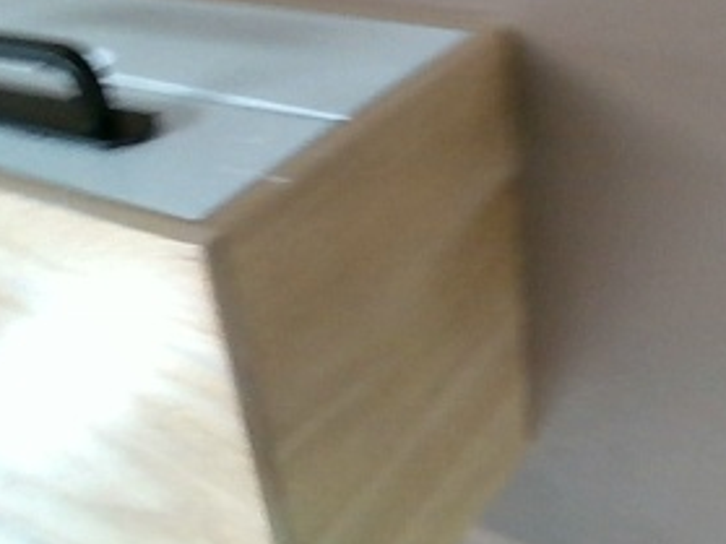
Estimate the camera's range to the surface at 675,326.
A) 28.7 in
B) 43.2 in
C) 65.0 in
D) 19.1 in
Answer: D
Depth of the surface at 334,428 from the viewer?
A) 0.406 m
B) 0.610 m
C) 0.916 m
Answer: A
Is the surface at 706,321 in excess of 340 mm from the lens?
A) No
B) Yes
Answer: B
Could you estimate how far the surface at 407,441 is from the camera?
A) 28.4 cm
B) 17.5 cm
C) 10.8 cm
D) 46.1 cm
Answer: D
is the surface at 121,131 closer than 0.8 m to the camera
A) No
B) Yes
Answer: B
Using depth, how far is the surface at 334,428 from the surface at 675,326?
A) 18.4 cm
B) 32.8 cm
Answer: A
